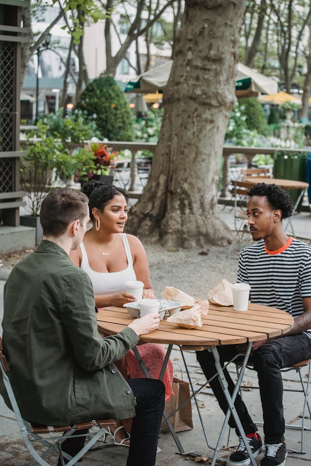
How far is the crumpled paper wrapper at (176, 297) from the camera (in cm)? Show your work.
Edge pixels: (164, 288), (194, 305)
Real size: about 19.1 cm
Apparent size = sqrt((194 - 164)^2 + (305 - 288)^2) = 34 px
Focal length: about 620 px
Depth = focal length * real size / apparent size = 620 * 19.1 / 34 = 348.3 cm
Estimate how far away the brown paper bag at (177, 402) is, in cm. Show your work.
Edge pixels: (175, 377), (180, 432)
Real size: about 32.5 cm
Apparent size = sqrt((180 - 175)^2 + (432 - 377)^2) = 55 px
Depth = focal length * real size / apparent size = 620 * 32.5 / 55 = 366.4 cm
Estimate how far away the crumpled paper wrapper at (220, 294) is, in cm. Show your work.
Edge pixels: (223, 279), (223, 306)
Real size: about 15.6 cm
Apparent size = 306 - 279 = 27 px
Depth = focal length * real size / apparent size = 620 * 15.6 / 27 = 358.2 cm
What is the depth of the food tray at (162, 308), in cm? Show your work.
Edge pixels: (123, 307), (181, 307)
Real size: about 30.4 cm
Apparent size = 181 - 123 = 58 px
Depth = focal length * real size / apparent size = 620 * 30.4 / 58 = 325.0 cm
